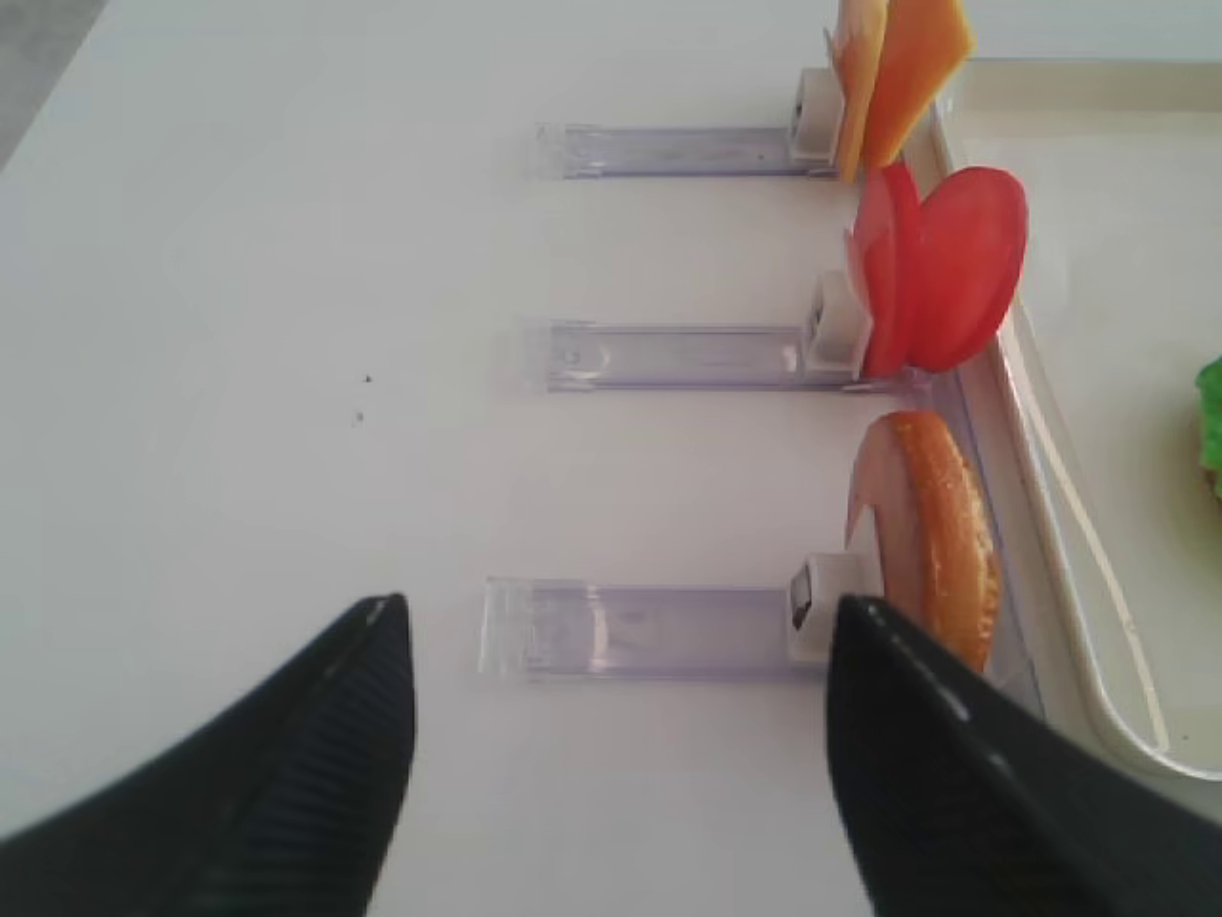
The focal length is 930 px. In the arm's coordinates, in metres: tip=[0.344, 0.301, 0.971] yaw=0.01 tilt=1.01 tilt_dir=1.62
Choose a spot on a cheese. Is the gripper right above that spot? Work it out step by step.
Cheese: pixel (927, 42)
Where the gripper would land: (650, 908)
Gap right in the image: about 0.131 m
Gap up in the image: about 0.321 m
Image right, in the arm's axes = (cos(yaw), sin(yaw)) = (cos(0.01), sin(0.01)) = (1.000, 0.010)
Image up, in the arm's axes = (-sin(yaw), cos(yaw)) = (-0.010, 1.000)
Move = gap right * image right + gap up * image up = 0.131 * (1.000, 0.010) + 0.321 * (-0.010, 1.000) = (0.128, 0.322) m
Goal = tip + move = (0.344, 0.301) + (0.128, 0.322) = (0.472, 0.623) m
Distance to move = sqrt(0.128^2 + 0.322^2) = 0.347 m
Lined up (within 0.02 m)? 0.347 >= 0.02, so no
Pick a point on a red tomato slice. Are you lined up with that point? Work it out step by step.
Red tomato slice: pixel (974, 218)
Where the gripper would land: (650, 908)
Gap right in the image: about 0.128 m
Gap up in the image: about 0.215 m
Image right, in the arm's axes = (cos(yaw), sin(yaw)) = (cos(0.01), sin(0.01)) = (1.000, 0.010)
Image up, in the arm's axes = (-sin(yaw), cos(yaw)) = (-0.010, 1.000)
Move = gap right * image right + gap up * image up = 0.128 * (1.000, 0.010) + 0.215 * (-0.010, 1.000) = (0.126, 0.216) m
Goal = tip + move = (0.344, 0.301) + (0.126, 0.216) = (0.470, 0.517) m
Distance to move = sqrt(0.126^2 + 0.216^2) = 0.250 m
Lined up (within 0.02 m)? 0.250 >= 0.02, so no
